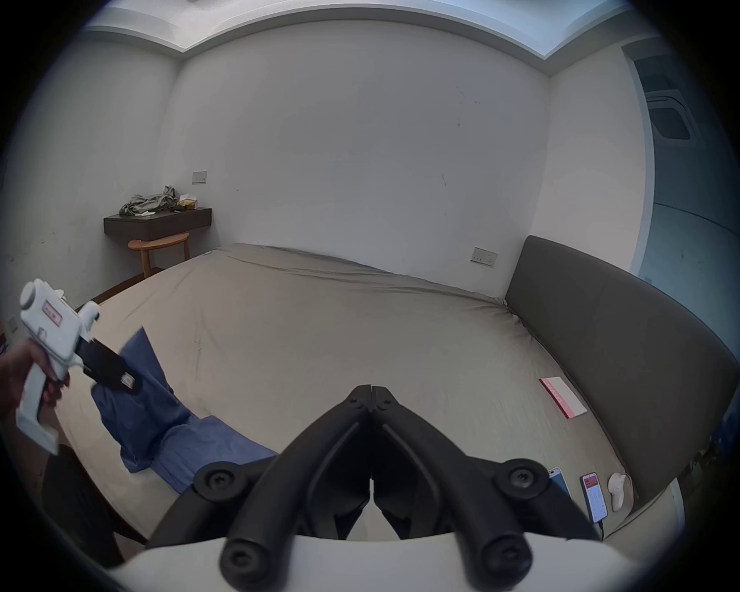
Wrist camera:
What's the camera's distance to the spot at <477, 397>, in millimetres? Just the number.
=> 530
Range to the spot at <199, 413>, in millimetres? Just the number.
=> 320
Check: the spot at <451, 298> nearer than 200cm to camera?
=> yes
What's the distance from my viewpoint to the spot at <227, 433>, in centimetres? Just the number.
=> 30.7
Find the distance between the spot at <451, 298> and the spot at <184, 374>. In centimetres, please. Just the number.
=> 123.1
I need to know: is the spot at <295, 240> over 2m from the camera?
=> no
